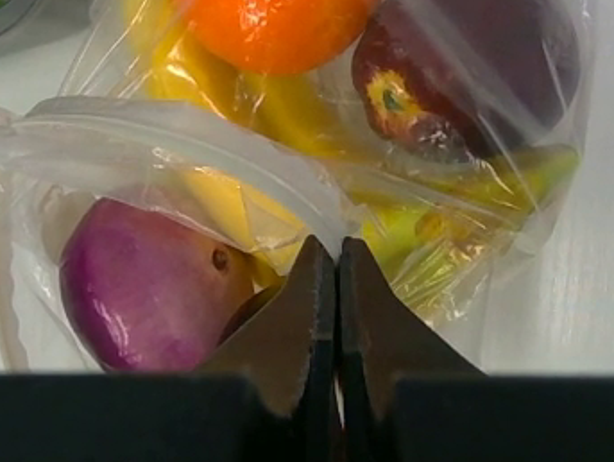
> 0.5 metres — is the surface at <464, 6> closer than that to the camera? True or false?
True.
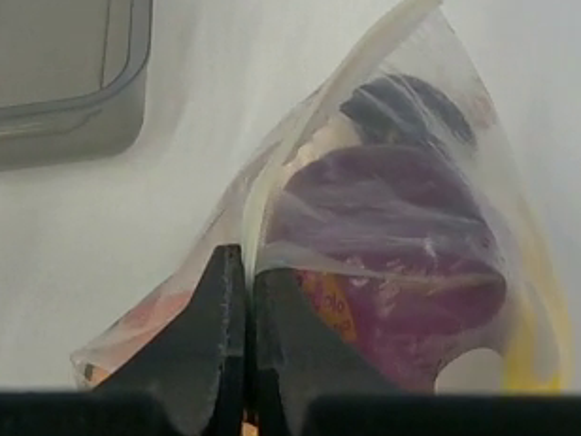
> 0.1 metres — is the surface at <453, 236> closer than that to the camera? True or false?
False.
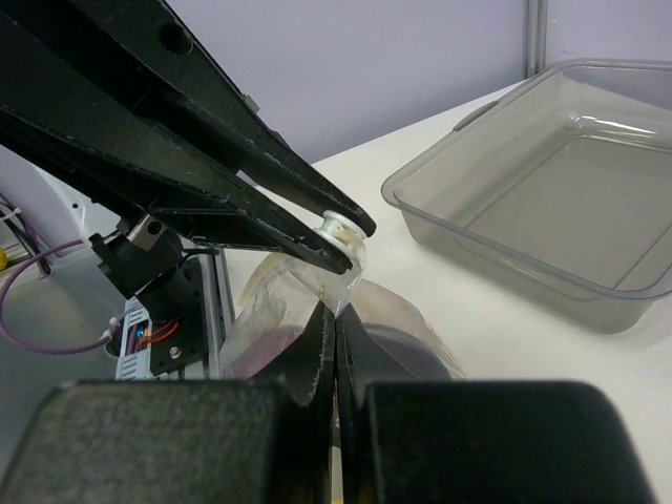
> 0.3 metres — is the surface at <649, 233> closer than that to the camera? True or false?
False.
